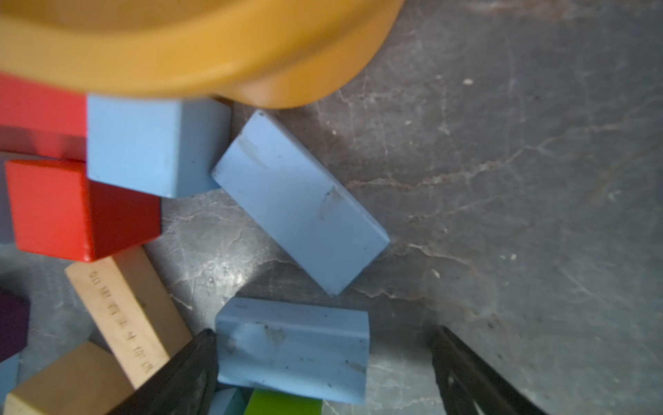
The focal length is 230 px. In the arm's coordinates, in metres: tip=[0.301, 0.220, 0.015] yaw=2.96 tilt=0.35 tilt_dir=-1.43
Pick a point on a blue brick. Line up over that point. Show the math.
Blue brick: at (292, 356)
Where the gripper would land: (325, 338)
Gap right in the picture: about -0.011 m
Gap up in the picture: about -0.002 m
Picture right, in the arm's axes = (cos(yaw), sin(yaw)) = (cos(2.96), sin(2.96)) = (-0.984, 0.181)
Picture up, in the arm's axes = (-sin(yaw), cos(yaw)) = (-0.181, -0.984)
Move = gap right * picture right + gap up * picture up = -0.011 * (-0.984, 0.181) + (-0.002) * (-0.181, -0.984) = (0.011, 0.000) m
Goal = tip + move = (0.301, 0.220) + (0.011, 0.000) = (0.312, 0.220) m
Length of the move = sqrt(0.011^2 + 0.000^2) = 0.011 m
Lined up before the move (within 0.02 m)? 0.011 < 0.02, so yes
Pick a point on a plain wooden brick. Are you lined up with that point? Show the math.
Plain wooden brick: at (121, 323)
Where the gripper would land: (325, 338)
Gap right in the picture: about -0.085 m
Gap up in the picture: about 0.004 m
Picture right, in the arm's axes = (cos(yaw), sin(yaw)) = (cos(2.96), sin(2.96)) = (-0.984, 0.181)
Picture up, in the arm's axes = (-sin(yaw), cos(yaw)) = (-0.181, -0.984)
Move = gap right * picture right + gap up * picture up = -0.085 * (-0.984, 0.181) + 0.004 * (-0.181, -0.984) = (0.083, -0.019) m
Goal = tip + move = (0.301, 0.220) + (0.083, -0.019) = (0.384, 0.201) m
Length of the move = sqrt(0.083^2 + (-0.019)^2) = 0.085 m
Lined up (within 0.02 m)? 0.085 >= 0.02, so no
